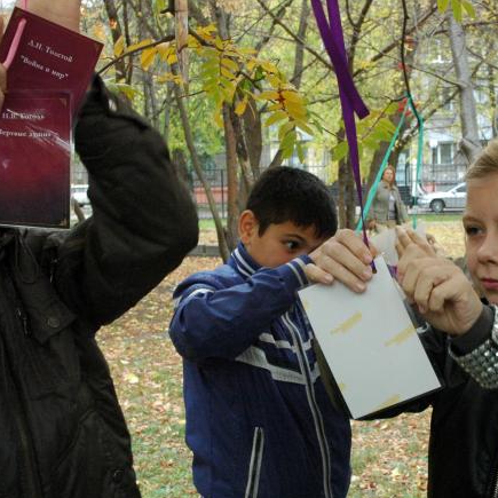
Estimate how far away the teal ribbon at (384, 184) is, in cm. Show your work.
Endpoints: (416, 103), (363, 230)
Actual size ≈ 23.3 cm
Apparent size = √((416 − 363)² + (230 − 103)²) = 138 px
Focal length ≈ 810 px
Depth = focal length × actual size ÷ apparent size = 810 × 23.3 ÷ 138 = 136.8 cm
